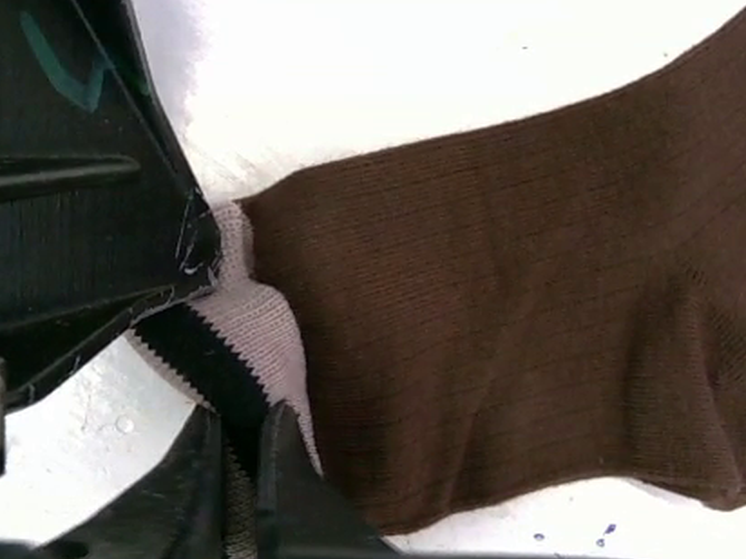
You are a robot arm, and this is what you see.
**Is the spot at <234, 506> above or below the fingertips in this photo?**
Below.

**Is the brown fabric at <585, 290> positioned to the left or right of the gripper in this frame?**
Right.

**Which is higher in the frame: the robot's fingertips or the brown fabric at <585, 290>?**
The brown fabric at <585, 290>.

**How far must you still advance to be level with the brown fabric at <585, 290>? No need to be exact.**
About 1 in.

